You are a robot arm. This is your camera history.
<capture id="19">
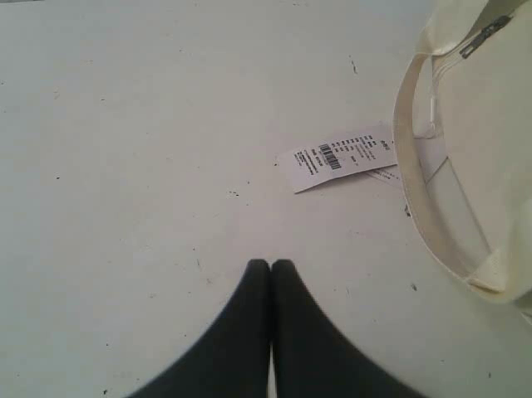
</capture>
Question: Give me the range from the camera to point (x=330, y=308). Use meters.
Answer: 0.247

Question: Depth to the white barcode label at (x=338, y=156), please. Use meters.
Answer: 0.352

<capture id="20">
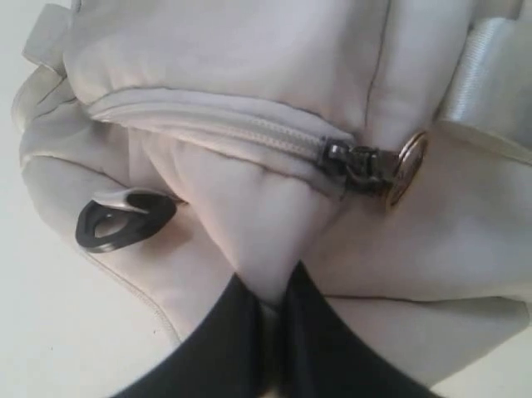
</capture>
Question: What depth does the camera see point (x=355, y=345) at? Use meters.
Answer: 0.074

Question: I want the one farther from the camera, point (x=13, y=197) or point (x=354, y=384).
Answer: point (x=13, y=197)

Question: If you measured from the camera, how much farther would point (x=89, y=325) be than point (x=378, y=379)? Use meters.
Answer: 0.355

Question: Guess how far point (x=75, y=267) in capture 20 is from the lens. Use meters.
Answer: 0.429

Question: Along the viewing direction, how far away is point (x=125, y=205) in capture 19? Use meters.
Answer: 0.323

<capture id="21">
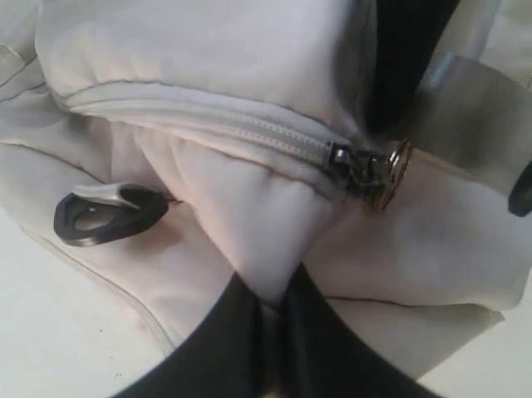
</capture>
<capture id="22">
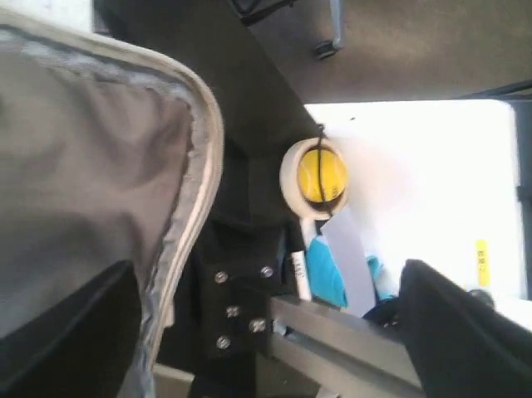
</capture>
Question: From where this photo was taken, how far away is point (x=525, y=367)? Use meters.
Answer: 0.068

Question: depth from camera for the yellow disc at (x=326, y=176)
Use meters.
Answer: 0.462

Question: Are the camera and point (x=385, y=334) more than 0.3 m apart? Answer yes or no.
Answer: No

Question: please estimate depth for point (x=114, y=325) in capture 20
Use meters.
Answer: 0.406

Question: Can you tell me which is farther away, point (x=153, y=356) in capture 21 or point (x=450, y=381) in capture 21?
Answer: point (x=153, y=356) in capture 21

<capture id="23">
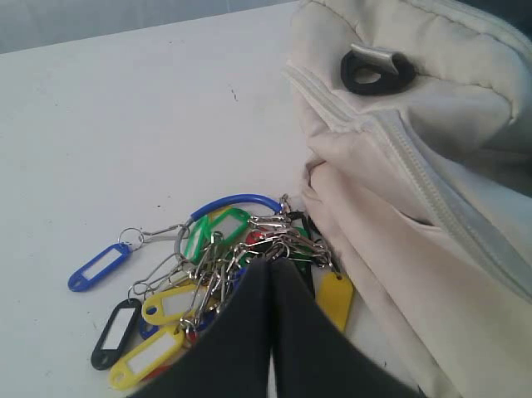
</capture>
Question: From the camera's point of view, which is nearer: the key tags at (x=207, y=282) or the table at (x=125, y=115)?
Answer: key tags

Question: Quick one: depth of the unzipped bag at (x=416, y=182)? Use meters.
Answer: 0.152

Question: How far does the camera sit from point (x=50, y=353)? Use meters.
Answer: 0.254

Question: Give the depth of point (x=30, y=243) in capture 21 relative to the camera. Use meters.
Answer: 0.405

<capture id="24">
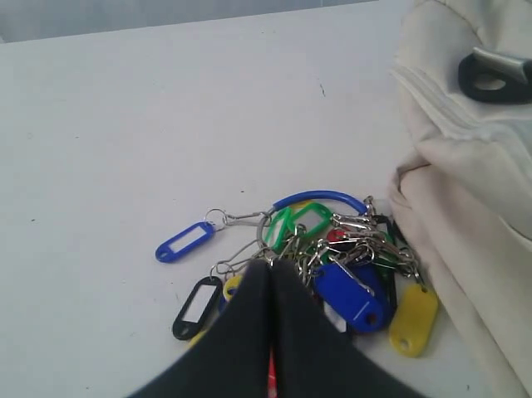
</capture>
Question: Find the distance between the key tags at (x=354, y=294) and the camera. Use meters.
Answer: 0.247

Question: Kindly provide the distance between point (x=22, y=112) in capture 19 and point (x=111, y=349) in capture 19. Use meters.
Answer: 0.301

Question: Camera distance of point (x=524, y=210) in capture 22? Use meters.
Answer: 0.532

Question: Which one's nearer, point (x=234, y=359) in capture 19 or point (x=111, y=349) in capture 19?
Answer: point (x=234, y=359) in capture 19

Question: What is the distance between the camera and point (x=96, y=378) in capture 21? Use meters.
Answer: 0.374

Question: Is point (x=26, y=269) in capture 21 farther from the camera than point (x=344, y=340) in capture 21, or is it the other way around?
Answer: point (x=26, y=269) in capture 21

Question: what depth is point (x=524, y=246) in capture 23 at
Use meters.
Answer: 0.148

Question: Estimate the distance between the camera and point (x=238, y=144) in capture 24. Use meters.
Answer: 0.410

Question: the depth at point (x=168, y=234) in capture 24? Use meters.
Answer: 0.324

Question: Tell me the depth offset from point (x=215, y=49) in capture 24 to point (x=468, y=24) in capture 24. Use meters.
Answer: -0.338

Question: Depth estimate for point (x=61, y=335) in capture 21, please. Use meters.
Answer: 0.389

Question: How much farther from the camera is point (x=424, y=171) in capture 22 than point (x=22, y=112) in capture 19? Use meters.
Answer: 0.089

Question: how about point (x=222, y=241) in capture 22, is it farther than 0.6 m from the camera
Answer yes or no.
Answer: No

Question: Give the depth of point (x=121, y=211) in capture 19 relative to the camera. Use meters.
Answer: 0.318

